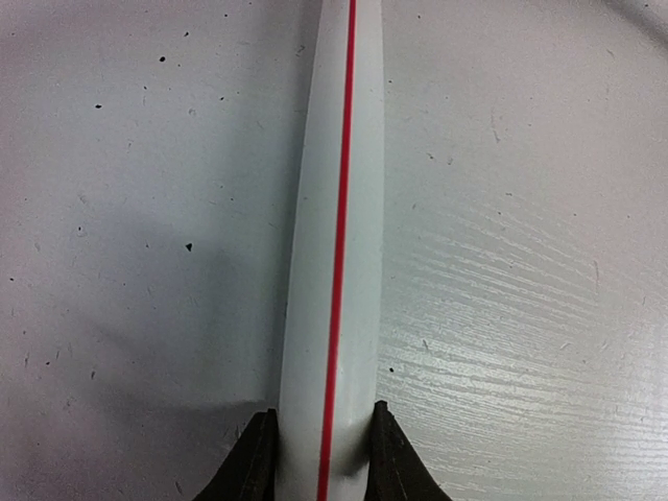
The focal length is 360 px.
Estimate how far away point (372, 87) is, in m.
0.125
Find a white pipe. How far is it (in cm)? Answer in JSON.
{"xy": [314, 472], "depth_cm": 8.3}
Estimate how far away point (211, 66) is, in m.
0.133
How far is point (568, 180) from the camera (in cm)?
12.1
